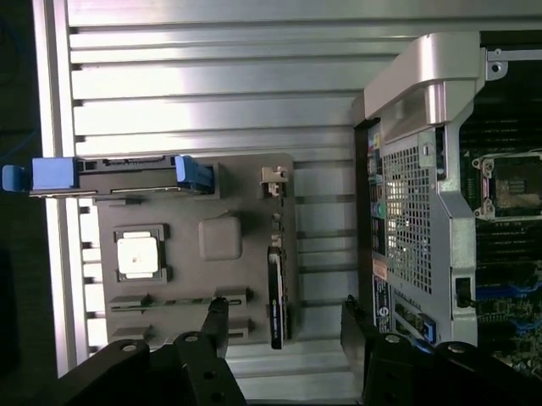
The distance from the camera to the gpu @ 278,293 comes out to 30.1 cm.
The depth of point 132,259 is 35.4 cm.
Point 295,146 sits 37.8 cm from the camera.
